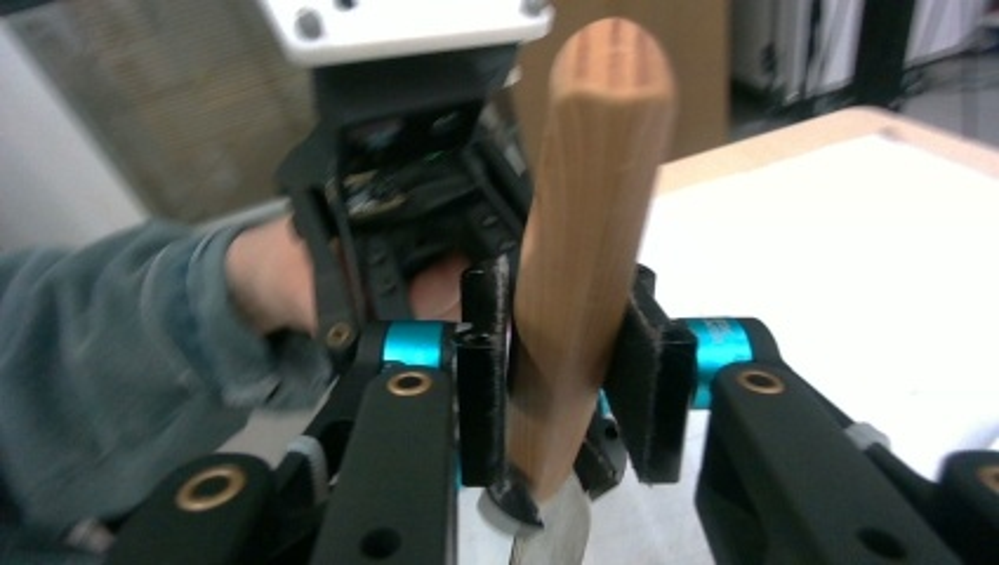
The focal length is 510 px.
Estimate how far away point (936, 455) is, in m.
0.243
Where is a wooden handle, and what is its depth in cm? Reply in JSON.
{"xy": [611, 102], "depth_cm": 6.5}
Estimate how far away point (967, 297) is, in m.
0.313
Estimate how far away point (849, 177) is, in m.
0.450
